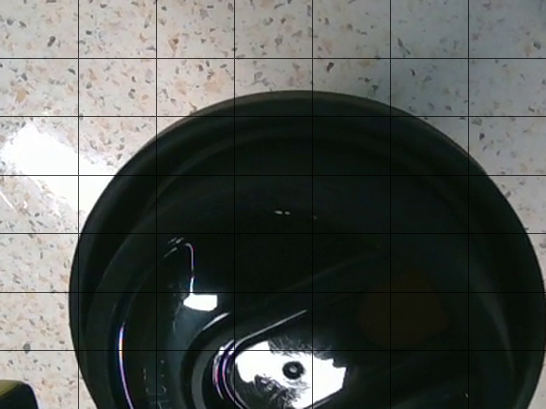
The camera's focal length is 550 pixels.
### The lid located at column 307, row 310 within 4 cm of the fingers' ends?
Yes.

